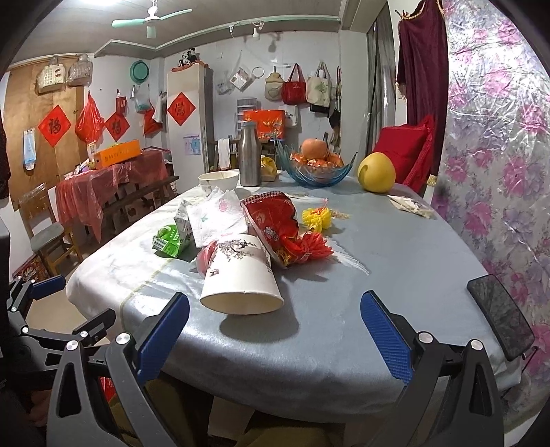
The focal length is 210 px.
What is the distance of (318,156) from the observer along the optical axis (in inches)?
22.63

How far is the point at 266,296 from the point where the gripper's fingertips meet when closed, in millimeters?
60

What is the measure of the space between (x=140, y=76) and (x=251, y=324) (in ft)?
10.461

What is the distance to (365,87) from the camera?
1.675m

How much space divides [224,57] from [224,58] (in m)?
0.011

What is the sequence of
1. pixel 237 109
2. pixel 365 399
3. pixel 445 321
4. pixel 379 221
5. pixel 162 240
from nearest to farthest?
pixel 365 399 < pixel 445 321 < pixel 162 240 < pixel 379 221 < pixel 237 109

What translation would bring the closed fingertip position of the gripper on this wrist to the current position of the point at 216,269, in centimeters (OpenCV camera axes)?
(-6.0, -0.3, 6.6)

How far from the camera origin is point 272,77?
1.907m

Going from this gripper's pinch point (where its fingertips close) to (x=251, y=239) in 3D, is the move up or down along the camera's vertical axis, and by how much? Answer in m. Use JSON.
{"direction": "up", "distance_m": 0.030}

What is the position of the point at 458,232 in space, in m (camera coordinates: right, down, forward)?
(0.532, -0.004, 0.456)

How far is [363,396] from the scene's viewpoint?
133 mm

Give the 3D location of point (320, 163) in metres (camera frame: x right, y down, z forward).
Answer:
(0.118, -0.196, 0.555)

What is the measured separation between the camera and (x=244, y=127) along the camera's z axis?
54.8cm

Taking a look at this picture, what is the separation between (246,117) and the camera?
1.901m

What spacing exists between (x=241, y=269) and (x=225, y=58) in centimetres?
282.2

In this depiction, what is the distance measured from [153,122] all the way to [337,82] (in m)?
2.331

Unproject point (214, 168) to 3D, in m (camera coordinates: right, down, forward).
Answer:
(-0.702, -0.726, 2.180)

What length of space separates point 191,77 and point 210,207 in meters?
2.450

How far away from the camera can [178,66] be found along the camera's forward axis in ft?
5.579

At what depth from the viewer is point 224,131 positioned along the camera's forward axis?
232.9cm

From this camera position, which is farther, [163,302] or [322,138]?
[322,138]

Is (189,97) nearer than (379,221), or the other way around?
(379,221)

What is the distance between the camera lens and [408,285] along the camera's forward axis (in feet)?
0.748

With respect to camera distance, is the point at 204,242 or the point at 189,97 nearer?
the point at 204,242

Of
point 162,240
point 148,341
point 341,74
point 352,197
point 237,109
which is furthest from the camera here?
point 237,109

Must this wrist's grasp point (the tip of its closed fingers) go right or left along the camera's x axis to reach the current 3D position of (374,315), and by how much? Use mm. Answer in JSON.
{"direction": "right", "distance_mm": 48}

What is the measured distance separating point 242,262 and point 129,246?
0.833 ft
